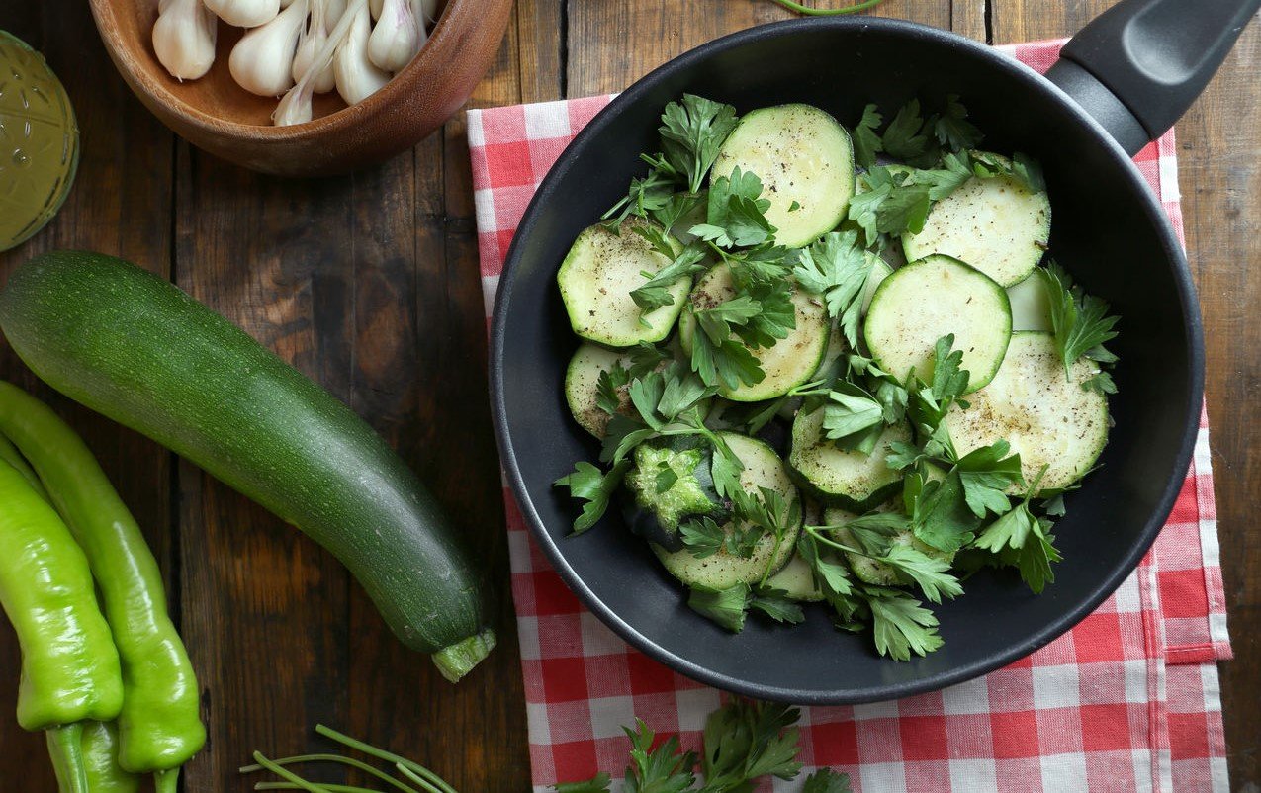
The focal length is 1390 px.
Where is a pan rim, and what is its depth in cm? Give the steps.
Pixel: (934, 677)
Opposite edges: (495, 339), (1201, 399)
Span in the image = sqrt((1201 - 495)^2 + (399 - 339)^2) = 709 px
Physical span ≈ 25.5 cm
Depth = focal length * physical span / span in the image = 1390 * 25.5 / 709 = 50.0 cm
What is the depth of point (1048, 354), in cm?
52.3
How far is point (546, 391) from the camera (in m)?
0.54
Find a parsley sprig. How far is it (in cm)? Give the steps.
Pixel: (1080, 326)
Opposite edges: (1050, 262), (1110, 393)
Span in the image = sqrt((1110 - 1050)^2 + (393 - 262)^2) = 144 px
Physical span ≈ 5.3 cm
Depth = focal length * physical span / span in the image = 1390 * 5.3 / 144 = 51.2 cm
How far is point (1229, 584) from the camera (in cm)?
57.3
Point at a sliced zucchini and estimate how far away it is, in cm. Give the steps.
Pixel: (1036, 412)
Opposite edges: (985, 388), (1102, 447)
Span in the image = sqrt((1102 - 985)^2 + (447 - 388)^2) = 131 px
Physical span ≈ 4.9 cm
Depth = focal length * physical span / span in the image = 1390 * 4.9 / 131 = 52.0 cm
